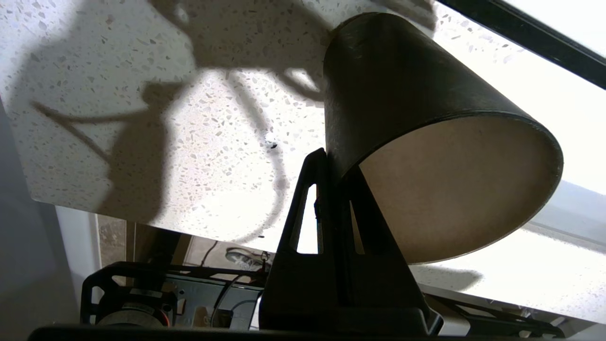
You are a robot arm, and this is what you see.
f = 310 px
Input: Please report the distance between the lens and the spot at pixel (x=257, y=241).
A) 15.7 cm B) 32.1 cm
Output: B
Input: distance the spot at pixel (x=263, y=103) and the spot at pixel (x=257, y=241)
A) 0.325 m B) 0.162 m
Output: B
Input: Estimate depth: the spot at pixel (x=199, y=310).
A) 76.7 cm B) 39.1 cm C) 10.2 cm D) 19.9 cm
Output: B
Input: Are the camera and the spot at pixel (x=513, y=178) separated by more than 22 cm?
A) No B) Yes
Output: A
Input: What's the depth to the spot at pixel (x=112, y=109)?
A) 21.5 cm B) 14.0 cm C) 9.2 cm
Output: A
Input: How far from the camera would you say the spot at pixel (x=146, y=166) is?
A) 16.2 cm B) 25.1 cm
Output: B
